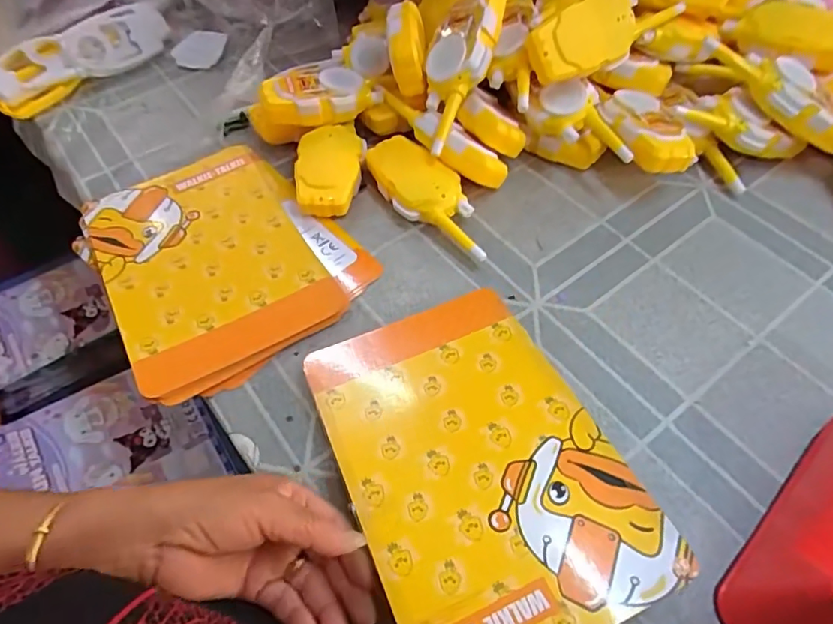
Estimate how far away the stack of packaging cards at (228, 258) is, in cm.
47.7
